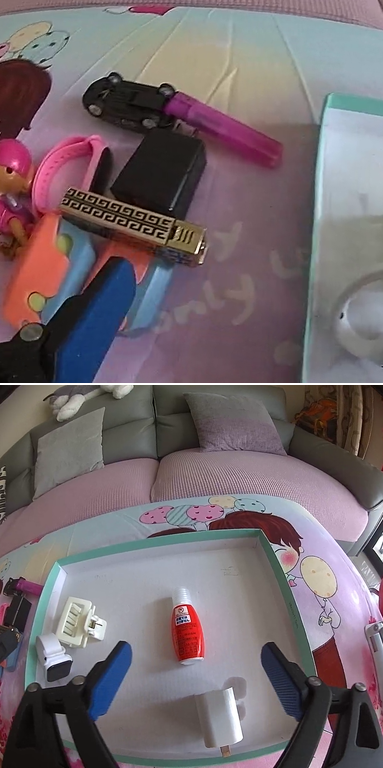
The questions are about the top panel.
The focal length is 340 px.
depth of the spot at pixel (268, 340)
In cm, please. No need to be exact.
about 16 cm
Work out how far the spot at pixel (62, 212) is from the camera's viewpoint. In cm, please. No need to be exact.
about 18 cm
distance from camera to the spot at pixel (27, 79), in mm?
about 288 mm
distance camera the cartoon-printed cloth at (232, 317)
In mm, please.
about 174 mm
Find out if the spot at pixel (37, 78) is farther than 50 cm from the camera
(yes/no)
no
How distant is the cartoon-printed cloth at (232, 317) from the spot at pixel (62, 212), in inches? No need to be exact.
about 4 in
